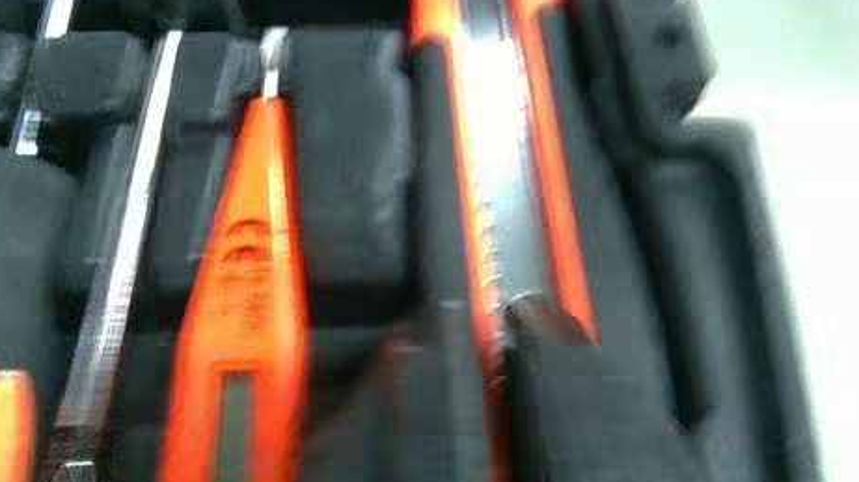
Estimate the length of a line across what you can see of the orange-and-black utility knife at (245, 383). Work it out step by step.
Real size ≈ 1.8 cm
Edge pixels: (173, 378), (307, 389)
Size in pixels = sqrt((307 - 173)^2 + (389 - 378)^2) = 134 px
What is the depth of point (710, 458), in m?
0.093
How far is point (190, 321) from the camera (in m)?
0.100
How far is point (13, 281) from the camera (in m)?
0.101
